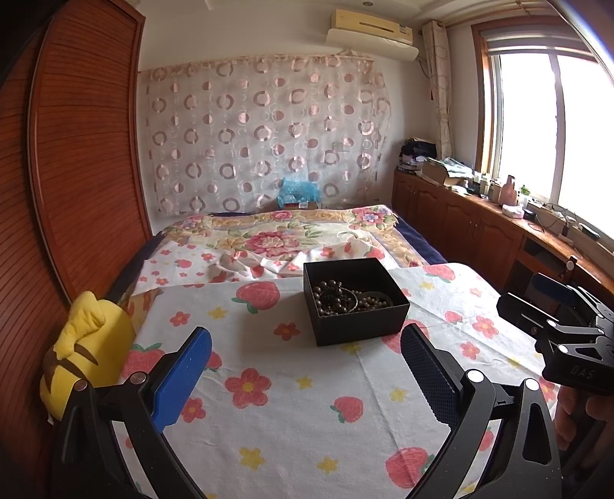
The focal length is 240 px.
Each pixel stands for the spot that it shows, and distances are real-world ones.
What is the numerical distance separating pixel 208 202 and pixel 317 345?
2.049m

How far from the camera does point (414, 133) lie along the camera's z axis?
6.488 ft

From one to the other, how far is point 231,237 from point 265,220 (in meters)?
0.263

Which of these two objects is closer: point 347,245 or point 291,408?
point 291,408

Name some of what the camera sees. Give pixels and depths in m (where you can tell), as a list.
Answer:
- yellow plush toy (82,351)
- strawberry-and-flower cloth (291,399): 0.234 m

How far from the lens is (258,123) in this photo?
5.753 ft

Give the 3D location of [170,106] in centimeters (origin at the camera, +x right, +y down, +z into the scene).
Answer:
(-119.9, -136.1, 148.2)

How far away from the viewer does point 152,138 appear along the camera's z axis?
5.184 ft

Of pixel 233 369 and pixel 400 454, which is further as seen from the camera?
pixel 233 369

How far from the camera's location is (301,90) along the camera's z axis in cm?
166.3

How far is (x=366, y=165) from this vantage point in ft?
6.793

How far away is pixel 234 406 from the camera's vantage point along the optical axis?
0.221 meters

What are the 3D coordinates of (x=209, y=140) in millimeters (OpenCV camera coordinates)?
(-846, -1049, 1733)

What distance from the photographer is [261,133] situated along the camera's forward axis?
71.05 inches

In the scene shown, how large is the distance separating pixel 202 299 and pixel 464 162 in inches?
88.32

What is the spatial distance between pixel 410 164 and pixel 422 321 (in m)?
2.098

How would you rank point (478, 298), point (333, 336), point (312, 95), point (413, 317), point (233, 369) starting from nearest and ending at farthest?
point (233, 369) < point (333, 336) < point (413, 317) < point (478, 298) < point (312, 95)

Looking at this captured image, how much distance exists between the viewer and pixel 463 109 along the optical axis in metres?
1.445
